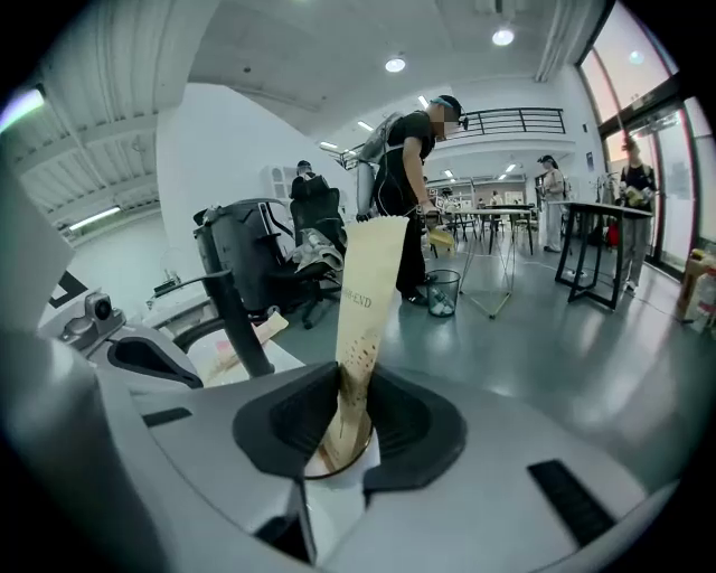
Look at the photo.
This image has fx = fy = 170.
Question: Depth reading at pixel (227,289)? [cm]
Answer: ~19.5 centimeters.

Question: How far does pixel (443,142) lie from the point of view of this shot? [cm]
Answer: ~374.0 centimeters.

Question: quick check: pixel (433,370) or pixel (329,356) closer to cam?
Answer: Pixel (433,370).

Question: Would you say pixel (322,241) lies more than 100 centimeters from where the camera is? Write 1 for yes and 0 for no.
Answer: 1

Question: Pixel (393,384) is less than 20 centimeters from camera, true? Write 1 for yes and 0 for no.
Answer: 1

